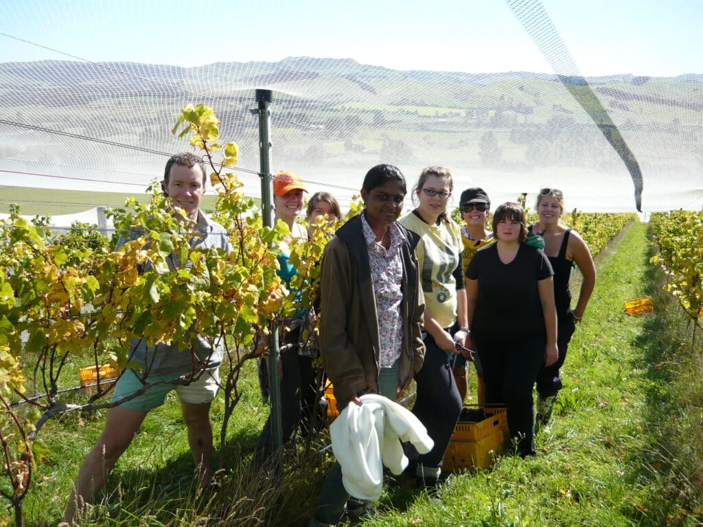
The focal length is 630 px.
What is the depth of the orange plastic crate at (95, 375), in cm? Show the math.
Endpoints: (79, 379), (118, 373)
True size ≈ 30.1 cm
Size in the image = sqrt((118 - 79)^2 + (379 - 373)^2) = 39 px
Depth = focal length * true size / size in the image = 630 * 30.1 / 39 = 486.2 cm
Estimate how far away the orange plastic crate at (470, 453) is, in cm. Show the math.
Endpoints: (445, 453), (504, 448)
True size ≈ 33.4 cm
Size in the image = sqrt((504 - 445)^2 + (453 - 448)^2) = 59 px
Depth = focal length * true size / size in the image = 630 * 33.4 / 59 = 356.6 cm
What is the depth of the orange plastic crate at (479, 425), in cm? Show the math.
Endpoints: (454, 428), (508, 430)
True size ≈ 30.9 cm
Size in the image = sqrt((508 - 454)^2 + (430 - 428)^2) = 54 px
Depth = focal length * true size / size in the image = 630 * 30.9 / 54 = 360.5 cm
